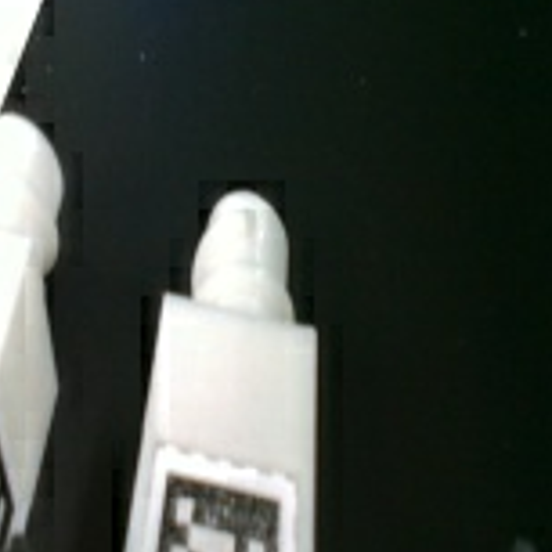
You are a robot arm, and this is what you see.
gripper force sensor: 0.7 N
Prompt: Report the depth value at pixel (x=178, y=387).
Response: Approx. 10.1cm.

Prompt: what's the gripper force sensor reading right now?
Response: it's reading 0.7 N.

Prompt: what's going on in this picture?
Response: a white piece with a knobbly end and a black and white marker sits against a dark background, with another similar white piece partly in view on the left.

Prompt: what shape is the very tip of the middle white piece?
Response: rounded, like a dome

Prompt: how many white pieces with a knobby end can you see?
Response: there are two of them.

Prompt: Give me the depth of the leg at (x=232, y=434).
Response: Approx. 9.9cm.

